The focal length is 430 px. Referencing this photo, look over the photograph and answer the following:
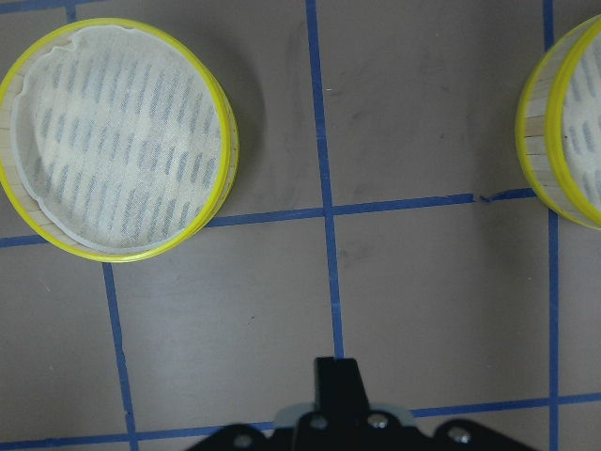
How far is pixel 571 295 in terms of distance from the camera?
47.2 centimetres

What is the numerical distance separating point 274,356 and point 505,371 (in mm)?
259

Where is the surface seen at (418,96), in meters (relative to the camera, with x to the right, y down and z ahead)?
(0.115, -0.129, 0.444)

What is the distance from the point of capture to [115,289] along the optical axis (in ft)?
1.555

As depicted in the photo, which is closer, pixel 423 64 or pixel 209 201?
pixel 209 201

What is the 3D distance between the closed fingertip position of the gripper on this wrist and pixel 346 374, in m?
0.020

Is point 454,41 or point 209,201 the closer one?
point 209,201

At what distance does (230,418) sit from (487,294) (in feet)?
1.049

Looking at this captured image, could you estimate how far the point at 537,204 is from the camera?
45.9 centimetres

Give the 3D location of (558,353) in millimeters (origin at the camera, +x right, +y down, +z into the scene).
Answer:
(280, 146, 481)

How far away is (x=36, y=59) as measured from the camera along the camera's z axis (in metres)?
0.389

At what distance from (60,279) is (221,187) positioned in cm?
22.6

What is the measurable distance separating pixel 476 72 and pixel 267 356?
14.72 inches

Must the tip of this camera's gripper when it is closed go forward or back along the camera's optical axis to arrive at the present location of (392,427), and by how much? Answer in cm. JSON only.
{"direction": "back", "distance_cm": 4.9}

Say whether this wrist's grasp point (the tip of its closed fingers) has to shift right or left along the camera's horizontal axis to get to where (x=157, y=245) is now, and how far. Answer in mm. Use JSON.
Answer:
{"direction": "left", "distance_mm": 152}

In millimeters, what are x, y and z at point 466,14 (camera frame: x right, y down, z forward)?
(160, -208, 432)

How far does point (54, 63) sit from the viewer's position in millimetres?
402

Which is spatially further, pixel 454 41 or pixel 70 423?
pixel 70 423

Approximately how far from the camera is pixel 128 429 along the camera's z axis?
497 mm

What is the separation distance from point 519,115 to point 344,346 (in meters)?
0.305

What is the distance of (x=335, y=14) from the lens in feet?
1.421

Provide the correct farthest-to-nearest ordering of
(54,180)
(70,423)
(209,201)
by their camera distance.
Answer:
(70,423) → (54,180) → (209,201)

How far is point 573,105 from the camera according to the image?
418 mm

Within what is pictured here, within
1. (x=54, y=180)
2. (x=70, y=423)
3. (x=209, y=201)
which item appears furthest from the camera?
(x=70, y=423)

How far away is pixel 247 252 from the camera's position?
1.534 ft

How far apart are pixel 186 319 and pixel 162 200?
13.8 cm

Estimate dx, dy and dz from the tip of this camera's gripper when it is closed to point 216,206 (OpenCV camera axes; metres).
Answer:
(-0.099, -0.076, 0.265)
